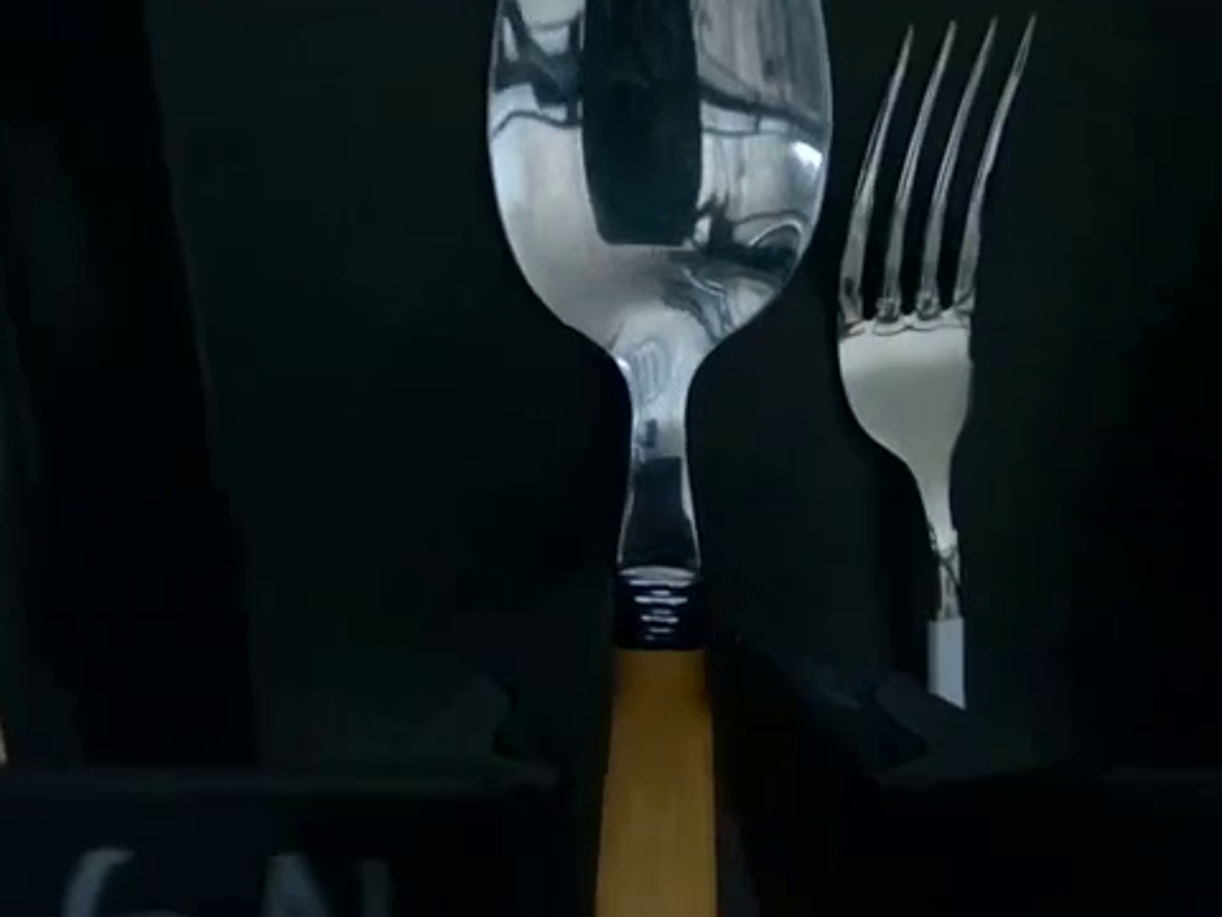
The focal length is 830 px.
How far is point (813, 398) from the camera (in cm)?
12.5
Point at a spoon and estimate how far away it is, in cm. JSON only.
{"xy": [658, 154], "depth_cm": 10.7}
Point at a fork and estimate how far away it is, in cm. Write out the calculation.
Position in the image: (938, 304)
Edges: (838, 344), (970, 357)
Size in pixels = √((970 − 838)² + (357 − 344)²) = 133 px
Physical size ≈ 2.1 cm
Distance from the camera = focal length × physical size ÷ size in pixels = 830 × 2.1 ÷ 133 = 13.1 cm
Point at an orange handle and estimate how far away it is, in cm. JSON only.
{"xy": [658, 668], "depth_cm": 10.5}
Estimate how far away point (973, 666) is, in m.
0.136
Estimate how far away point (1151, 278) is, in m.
0.128
